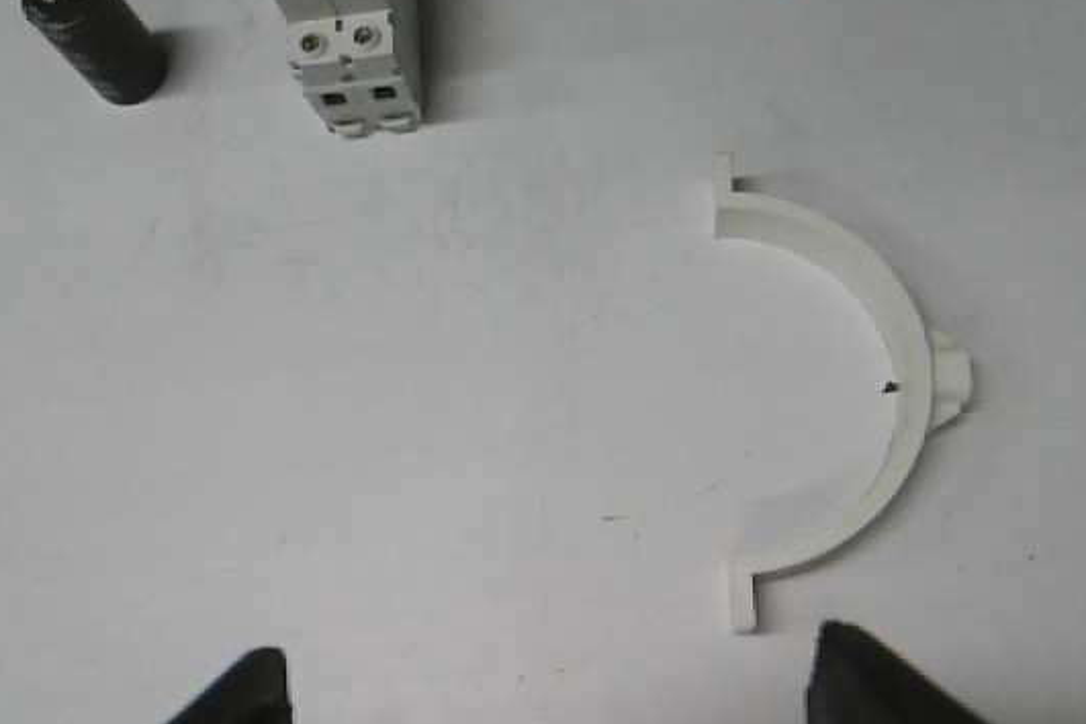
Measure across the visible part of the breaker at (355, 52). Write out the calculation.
True size ≈ 4.5 cm
Edges: (288, 56), (417, 50)
Apparent size = sqrt((417 - 288)^2 + (56 - 50)^2) = 129 px
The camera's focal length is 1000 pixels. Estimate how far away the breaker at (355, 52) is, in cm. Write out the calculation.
Depth = focal length * true size / apparent size = 1000 * 4.5 / 129 = 34.9 cm
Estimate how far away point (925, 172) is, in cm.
33.7
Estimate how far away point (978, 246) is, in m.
0.33
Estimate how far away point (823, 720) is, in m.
0.11
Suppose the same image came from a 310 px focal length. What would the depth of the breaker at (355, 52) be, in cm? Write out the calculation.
Depth = focal length * true size / apparent size = 310 * 4.5 / 129 = 10.8 cm
